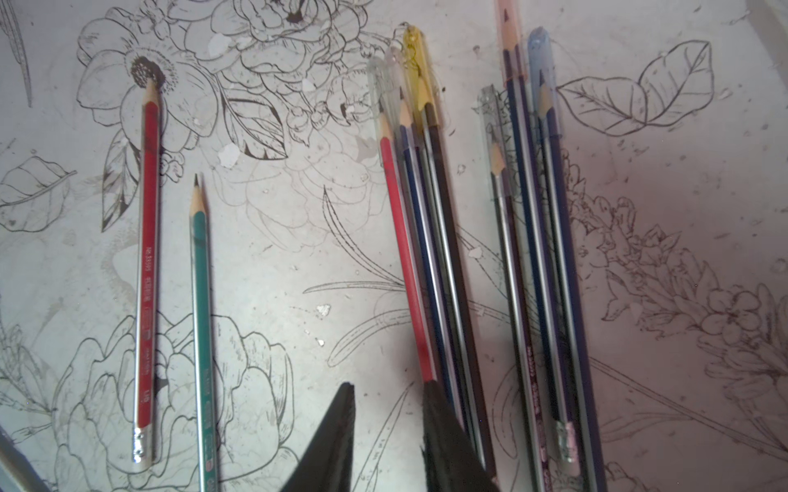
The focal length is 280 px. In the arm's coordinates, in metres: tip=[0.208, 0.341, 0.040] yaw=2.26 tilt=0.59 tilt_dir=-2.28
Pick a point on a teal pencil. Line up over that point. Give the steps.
Teal pencil: pixel (198, 221)
Going straight down, the gripper lands at: (396, 369)
Error right in the picture ≈ -0.097 m
Error up in the picture ≈ 0.063 m
Picture right, in the arm's axes = (cos(yaw), sin(yaw)) = (cos(2.26), sin(2.26)) = (-0.636, 0.772)
Picture up, in the arm's axes = (-sin(yaw), cos(yaw)) = (-0.772, -0.636)
Move = error right × picture right + error up × picture up = -0.097 × (-0.636, 0.772) + 0.063 × (-0.772, -0.636) = (0.013, -0.115) m
Target = tip + move = (0.208, 0.341) + (0.013, -0.115) = (0.221, 0.226) m
Distance to move = √(0.013² + (-0.115)²) = 0.116 m
Lined up before moving (within 0.02 m)? 0.116 ≥ 0.02, so no
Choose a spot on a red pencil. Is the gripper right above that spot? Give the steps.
Red pencil: pixel (152, 113)
Going straight down, the gripper lands at: (396, 369)
Error right in the picture ≈ -0.127 m
Error up in the picture ≈ 0.115 m
Picture right, in the arm's axes = (cos(yaw), sin(yaw)) = (cos(2.26), sin(2.26)) = (-0.636, 0.772)
Picture up, in the arm's axes = (-sin(yaw), cos(yaw)) = (-0.772, -0.636)
Move = error right × picture right + error up × picture up = -0.127 × (-0.636, 0.772) + 0.115 × (-0.772, -0.636) = (-0.008, -0.171) m
Target = tip + move = (0.208, 0.341) + (-0.008, -0.171) = (0.200, 0.170) m
Distance to move = √((-0.008)² + (-0.171)²) = 0.171 m
Lined up (within 0.02 m)? 0.171 ≥ 0.02, so no
